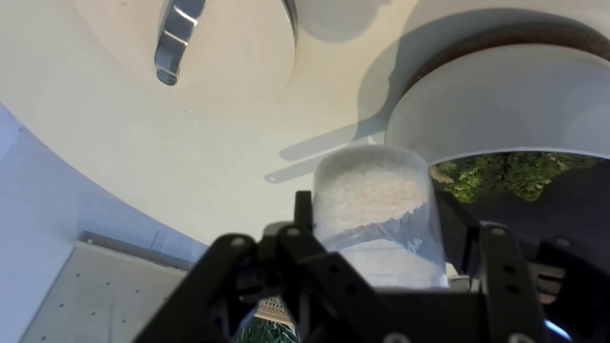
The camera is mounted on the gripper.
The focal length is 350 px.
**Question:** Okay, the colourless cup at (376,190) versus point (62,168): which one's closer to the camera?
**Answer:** the colourless cup at (376,190)

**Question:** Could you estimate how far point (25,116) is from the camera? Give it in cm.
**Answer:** 53.9 cm

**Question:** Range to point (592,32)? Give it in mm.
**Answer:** 253 mm

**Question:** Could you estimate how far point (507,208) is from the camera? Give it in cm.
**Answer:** 37.8 cm

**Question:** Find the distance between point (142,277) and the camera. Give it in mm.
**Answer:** 2015 mm

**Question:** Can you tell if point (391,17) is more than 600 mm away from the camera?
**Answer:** no

